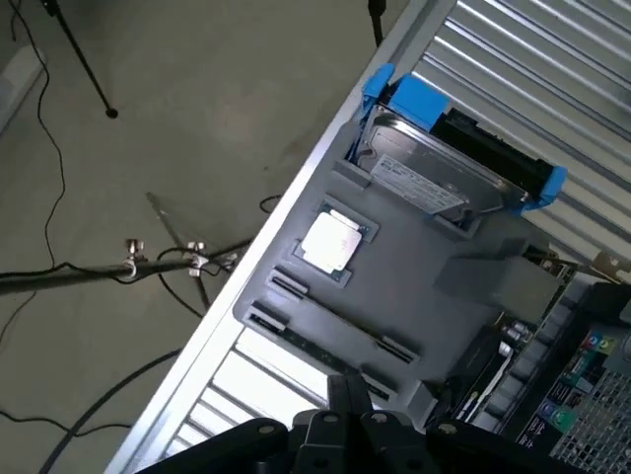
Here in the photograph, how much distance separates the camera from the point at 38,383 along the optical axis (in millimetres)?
1199

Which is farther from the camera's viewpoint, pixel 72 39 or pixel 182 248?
pixel 72 39

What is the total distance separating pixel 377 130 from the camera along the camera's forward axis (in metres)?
0.225

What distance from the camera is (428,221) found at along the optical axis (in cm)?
33.6

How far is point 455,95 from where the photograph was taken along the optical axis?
359 mm

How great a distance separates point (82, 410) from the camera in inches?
46.87

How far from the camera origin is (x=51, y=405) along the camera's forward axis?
1.195 meters

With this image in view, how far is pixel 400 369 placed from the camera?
0.343 m

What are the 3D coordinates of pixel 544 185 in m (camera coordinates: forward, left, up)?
(0.195, -0.116, 0.029)

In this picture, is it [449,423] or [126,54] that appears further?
[126,54]

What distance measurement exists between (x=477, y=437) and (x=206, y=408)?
31.0cm

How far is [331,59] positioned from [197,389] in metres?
1.135

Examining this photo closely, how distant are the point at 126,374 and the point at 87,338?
16.9 centimetres

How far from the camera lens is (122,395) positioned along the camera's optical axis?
1188 millimetres

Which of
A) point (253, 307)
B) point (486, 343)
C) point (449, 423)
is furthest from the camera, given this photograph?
point (253, 307)

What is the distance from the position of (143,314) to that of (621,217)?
1195 mm

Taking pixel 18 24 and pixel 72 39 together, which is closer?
pixel 72 39

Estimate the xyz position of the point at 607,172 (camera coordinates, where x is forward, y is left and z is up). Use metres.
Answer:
(0.355, -0.271, 0.064)

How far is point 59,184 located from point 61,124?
19.1 cm

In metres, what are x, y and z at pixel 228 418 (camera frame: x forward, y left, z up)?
(0.352, 0.079, -0.161)

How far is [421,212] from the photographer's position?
34.3 centimetres

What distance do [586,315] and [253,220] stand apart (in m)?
0.976

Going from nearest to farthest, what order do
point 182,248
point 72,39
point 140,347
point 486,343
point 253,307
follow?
point 486,343 → point 253,307 → point 182,248 → point 72,39 → point 140,347
